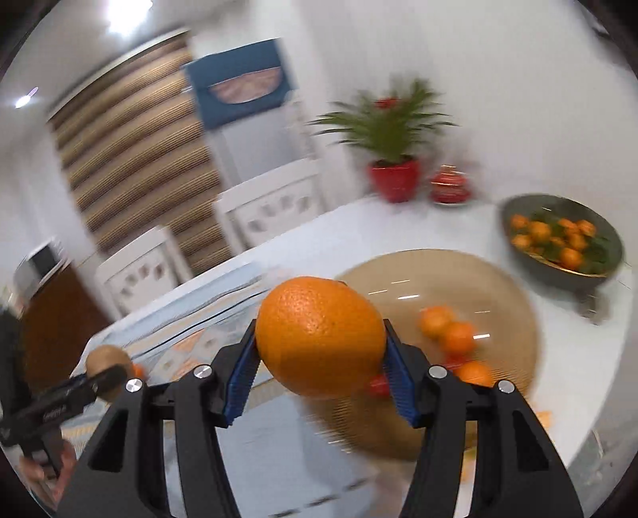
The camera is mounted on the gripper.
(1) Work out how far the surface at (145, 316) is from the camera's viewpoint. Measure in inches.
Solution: 21.4 inches.
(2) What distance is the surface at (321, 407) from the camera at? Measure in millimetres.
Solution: 204 millimetres.
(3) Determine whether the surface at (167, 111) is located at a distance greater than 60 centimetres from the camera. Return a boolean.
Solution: True
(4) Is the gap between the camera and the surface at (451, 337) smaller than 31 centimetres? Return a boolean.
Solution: True
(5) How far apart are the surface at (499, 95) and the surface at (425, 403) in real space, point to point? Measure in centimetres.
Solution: 59.8 centimetres.
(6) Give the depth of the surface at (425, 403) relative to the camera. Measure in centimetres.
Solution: 6.6 centimetres.
